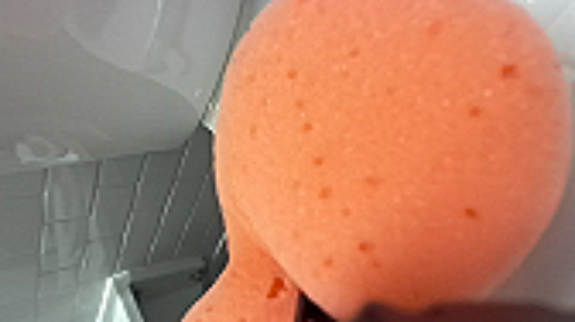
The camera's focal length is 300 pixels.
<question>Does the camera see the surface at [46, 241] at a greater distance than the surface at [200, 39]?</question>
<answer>Yep</answer>
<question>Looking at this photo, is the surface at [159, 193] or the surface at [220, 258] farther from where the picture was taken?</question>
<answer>The surface at [220, 258]</answer>
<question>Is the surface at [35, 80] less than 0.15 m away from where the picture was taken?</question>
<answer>Nope</answer>
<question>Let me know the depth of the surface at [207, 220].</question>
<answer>About 0.871 m</answer>
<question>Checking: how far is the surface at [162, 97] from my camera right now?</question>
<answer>About 0.321 m</answer>
